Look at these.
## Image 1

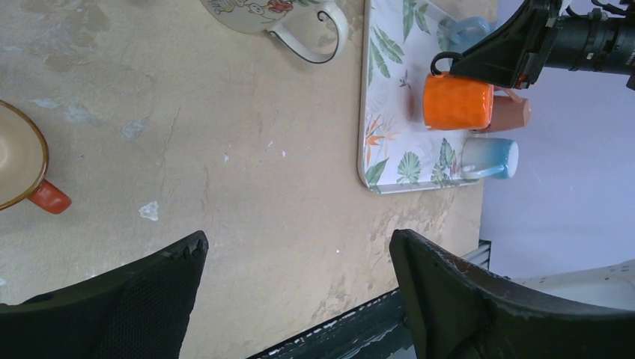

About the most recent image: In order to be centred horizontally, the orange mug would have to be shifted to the left.
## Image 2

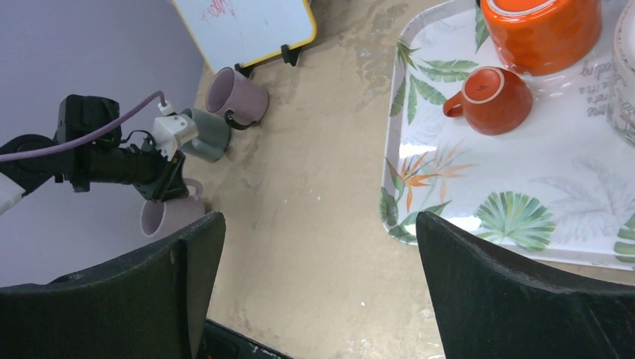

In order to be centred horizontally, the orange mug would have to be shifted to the left.
